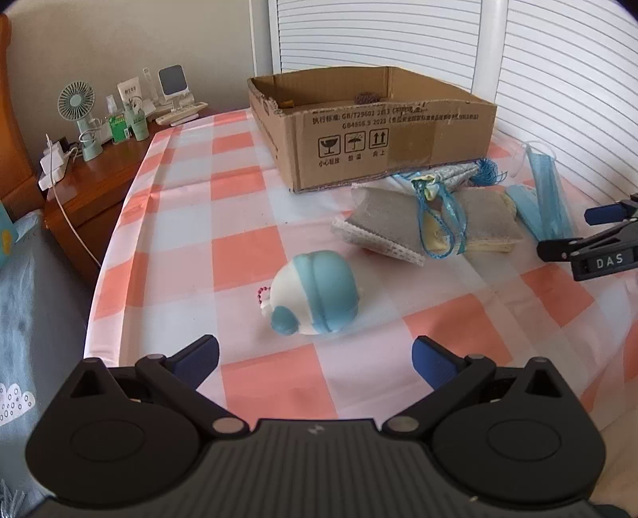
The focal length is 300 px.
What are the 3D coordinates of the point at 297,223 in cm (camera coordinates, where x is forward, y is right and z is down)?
(24.2, -1.5, -3.6)

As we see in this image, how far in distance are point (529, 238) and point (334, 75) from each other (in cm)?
38.3

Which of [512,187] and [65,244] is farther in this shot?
[65,244]

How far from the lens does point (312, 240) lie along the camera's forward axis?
8.99 inches

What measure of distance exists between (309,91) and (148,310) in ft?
1.339

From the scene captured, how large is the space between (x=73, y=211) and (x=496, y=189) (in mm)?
682

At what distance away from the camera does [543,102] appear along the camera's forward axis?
0.341 meters

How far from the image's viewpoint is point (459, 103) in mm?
244

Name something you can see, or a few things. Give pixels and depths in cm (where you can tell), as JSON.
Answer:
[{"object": "open cardboard box", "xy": [383, 132], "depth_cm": 24.6}, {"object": "blue face mask", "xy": [546, 191], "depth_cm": 18.9}, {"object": "small fan", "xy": [78, 116]}, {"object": "wooden bedside cabinet", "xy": [92, 187], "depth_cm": 44.1}]

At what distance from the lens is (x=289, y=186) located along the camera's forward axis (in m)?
0.264

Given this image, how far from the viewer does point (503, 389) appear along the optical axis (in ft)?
0.245

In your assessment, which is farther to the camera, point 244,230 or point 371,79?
point 371,79

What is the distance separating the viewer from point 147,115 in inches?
24.61

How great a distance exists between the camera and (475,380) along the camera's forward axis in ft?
0.239

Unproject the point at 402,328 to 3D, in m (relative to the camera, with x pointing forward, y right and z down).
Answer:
(0.171, 0.052, 0.037)

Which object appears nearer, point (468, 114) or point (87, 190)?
point (468, 114)

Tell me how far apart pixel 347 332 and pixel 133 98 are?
68.4 centimetres

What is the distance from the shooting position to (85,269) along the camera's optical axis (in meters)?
0.501
